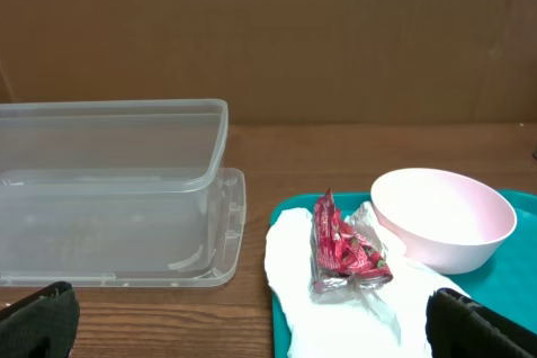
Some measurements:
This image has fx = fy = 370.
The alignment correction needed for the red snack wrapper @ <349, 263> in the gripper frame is 7.7 cm right and 12.4 cm down.
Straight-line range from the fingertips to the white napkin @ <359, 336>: 19.3 cm.
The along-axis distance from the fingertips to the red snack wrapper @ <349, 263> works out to 16.4 cm.
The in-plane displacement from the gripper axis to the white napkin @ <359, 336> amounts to 7.4 cm right and 14.2 cm down.
